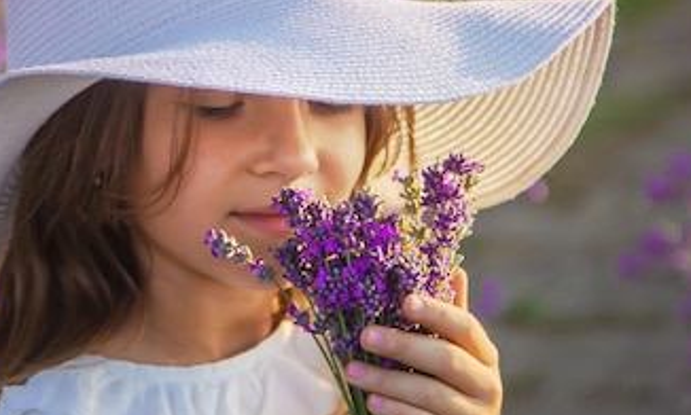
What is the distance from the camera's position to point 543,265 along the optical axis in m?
4.54

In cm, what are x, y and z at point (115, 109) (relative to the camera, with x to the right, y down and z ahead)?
(-26, -11, 202)

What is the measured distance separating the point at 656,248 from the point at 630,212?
4.42 ft

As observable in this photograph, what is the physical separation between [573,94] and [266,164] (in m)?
0.57

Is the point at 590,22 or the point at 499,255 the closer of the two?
the point at 590,22

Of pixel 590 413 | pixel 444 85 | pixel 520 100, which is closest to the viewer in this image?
pixel 444 85

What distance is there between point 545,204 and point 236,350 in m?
2.79

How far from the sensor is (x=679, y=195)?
3.68 metres

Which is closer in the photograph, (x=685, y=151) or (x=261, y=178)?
(x=261, y=178)

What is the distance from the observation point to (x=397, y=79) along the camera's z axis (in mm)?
1874

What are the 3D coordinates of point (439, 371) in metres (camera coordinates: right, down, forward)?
(0.09, 0.16, 1.73)

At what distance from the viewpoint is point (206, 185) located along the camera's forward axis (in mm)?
1933

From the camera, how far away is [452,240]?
1.62 metres

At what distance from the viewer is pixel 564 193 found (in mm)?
4956

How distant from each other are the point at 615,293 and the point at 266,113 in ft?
8.33

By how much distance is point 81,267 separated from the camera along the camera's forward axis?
215cm

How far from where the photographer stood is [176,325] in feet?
7.05

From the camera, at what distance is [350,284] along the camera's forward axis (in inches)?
62.4

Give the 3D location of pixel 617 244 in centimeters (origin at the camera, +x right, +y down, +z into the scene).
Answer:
(70, 10, 461)

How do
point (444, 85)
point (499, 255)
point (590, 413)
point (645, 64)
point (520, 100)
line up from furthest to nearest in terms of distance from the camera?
point (645, 64)
point (499, 255)
point (590, 413)
point (520, 100)
point (444, 85)

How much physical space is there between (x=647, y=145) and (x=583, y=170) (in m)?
0.22

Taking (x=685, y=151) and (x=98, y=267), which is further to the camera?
(x=685, y=151)

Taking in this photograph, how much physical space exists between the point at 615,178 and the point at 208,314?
2.97m
